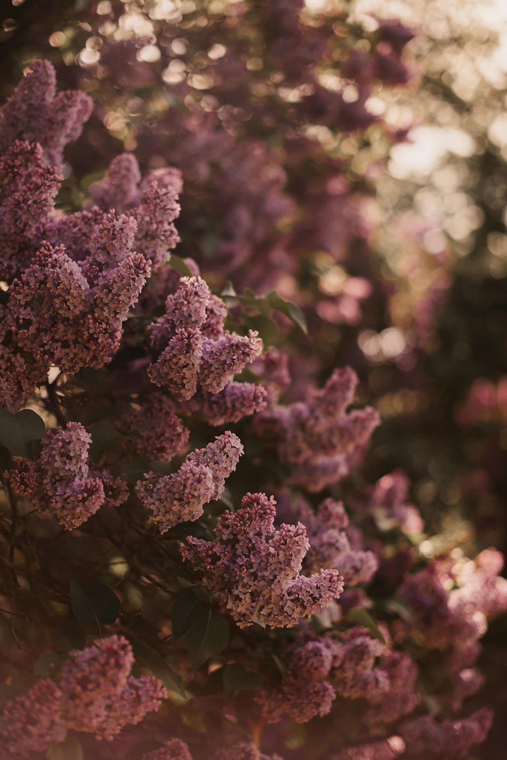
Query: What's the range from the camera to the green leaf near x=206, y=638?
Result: Around 92.8 cm.
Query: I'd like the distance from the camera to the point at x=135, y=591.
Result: Around 103.0 cm.
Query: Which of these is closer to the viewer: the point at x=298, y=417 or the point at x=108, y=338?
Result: The point at x=108, y=338.
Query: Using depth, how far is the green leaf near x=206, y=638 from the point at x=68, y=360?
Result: Around 29.0 cm.
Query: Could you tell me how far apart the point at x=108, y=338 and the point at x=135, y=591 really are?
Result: Around 28.1 cm.
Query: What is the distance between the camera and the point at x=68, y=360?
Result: Around 93.0 cm.
